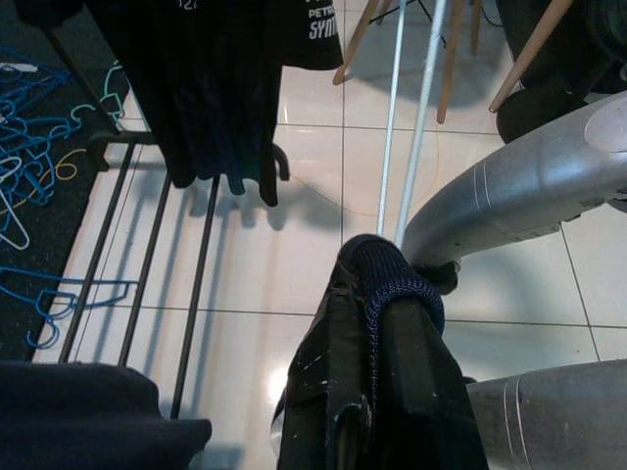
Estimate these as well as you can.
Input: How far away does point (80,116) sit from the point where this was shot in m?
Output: 1.042 metres
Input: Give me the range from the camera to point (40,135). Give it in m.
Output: 1.001 metres
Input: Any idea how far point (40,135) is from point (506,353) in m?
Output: 1.239 metres
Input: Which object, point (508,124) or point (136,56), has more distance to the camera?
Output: Point (508,124)
